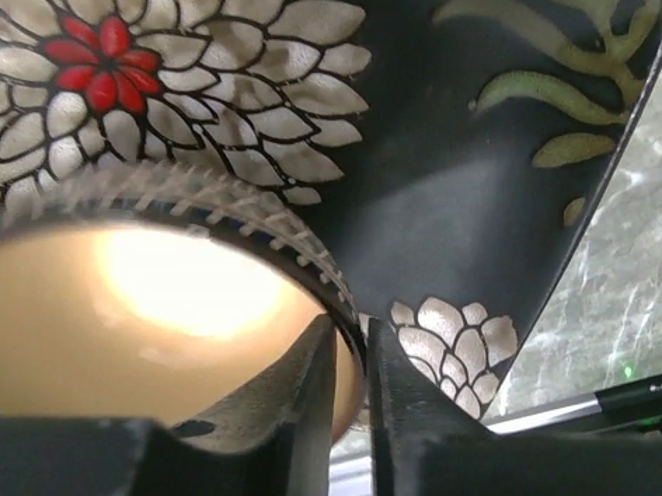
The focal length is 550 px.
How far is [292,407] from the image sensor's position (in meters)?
0.085

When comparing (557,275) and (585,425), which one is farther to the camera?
(585,425)

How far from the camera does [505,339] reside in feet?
0.644

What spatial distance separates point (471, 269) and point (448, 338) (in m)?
0.037

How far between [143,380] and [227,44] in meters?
0.113

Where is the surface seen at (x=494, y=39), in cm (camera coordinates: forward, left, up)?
(13.5, -4.1, 5.2)

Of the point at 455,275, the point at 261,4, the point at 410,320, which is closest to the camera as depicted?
the point at 261,4

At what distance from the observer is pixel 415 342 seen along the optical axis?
0.219 m

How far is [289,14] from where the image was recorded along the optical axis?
0.140 meters

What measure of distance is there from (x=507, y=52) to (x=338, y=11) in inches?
1.72

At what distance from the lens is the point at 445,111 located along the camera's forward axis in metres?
0.154

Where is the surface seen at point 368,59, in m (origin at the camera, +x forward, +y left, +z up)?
(0.147, -0.010, 0.050)

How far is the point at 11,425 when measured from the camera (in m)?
0.036

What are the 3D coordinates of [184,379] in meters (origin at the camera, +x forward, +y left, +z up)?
(0.193, 0.050, -0.045)

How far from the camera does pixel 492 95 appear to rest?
147mm

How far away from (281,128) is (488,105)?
0.198ft

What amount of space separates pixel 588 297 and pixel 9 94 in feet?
0.690

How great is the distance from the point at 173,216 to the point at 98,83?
0.057 m

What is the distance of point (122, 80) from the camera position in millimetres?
158

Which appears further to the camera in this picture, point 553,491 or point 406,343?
point 406,343

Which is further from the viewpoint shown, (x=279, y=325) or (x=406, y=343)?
(x=406, y=343)

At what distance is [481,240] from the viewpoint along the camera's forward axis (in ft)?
0.586

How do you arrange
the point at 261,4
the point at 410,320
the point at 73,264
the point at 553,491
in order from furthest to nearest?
1. the point at 410,320
2. the point at 73,264
3. the point at 261,4
4. the point at 553,491
